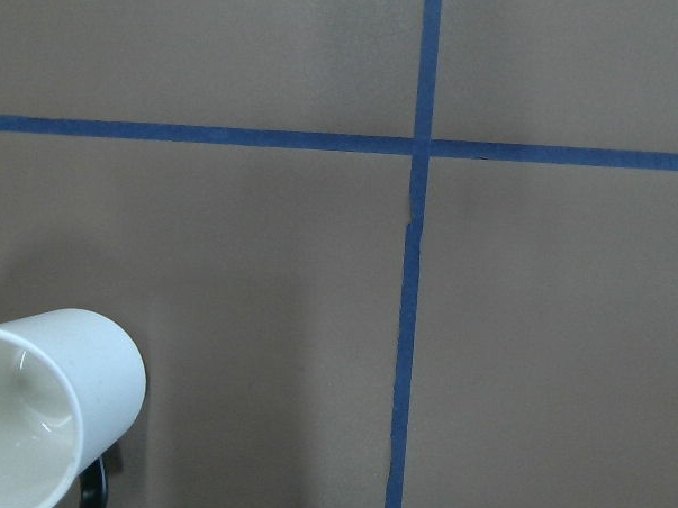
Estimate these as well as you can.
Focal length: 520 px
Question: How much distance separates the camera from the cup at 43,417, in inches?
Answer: 12.8

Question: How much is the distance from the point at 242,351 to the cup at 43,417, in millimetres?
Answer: 134

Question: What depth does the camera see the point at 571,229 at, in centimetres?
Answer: 30.6

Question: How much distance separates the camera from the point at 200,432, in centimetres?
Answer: 32.2

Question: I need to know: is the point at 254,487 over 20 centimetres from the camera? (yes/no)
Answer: Yes.

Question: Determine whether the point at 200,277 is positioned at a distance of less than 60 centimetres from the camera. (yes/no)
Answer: Yes.

